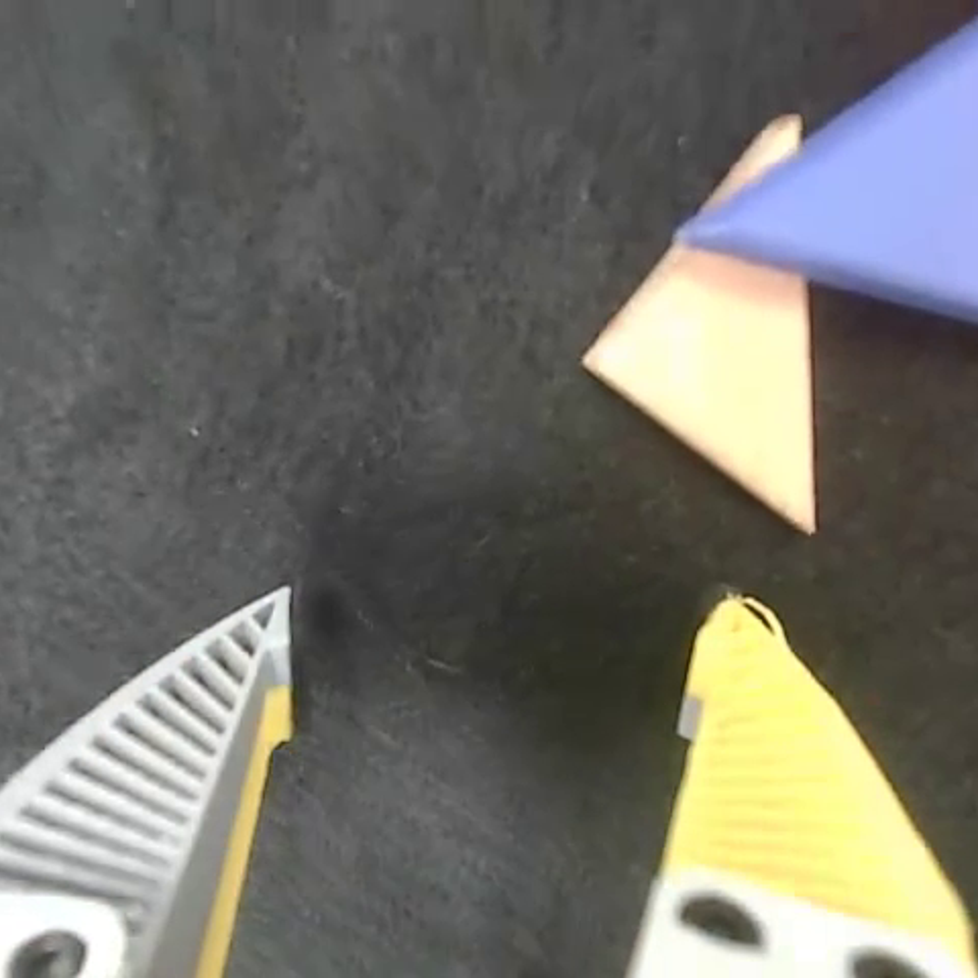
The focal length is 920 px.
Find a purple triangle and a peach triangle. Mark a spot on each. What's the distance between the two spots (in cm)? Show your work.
Purple triangle: pixel (901, 184), depth ≈ 10.2 cm
Peach triangle: pixel (728, 367), depth ≈ 11.3 cm
Offset across the image ≈ 2.4 cm
Depth offset = 11.3 - 10.2 = 1.1 cm
Straight-line distance = sqrt(offset across the image^2 + depth offset^2) = sqrt(2.4^2 + 1.1^2) = 2.6 cm
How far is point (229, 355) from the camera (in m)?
0.122
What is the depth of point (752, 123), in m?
0.111
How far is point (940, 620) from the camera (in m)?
0.129
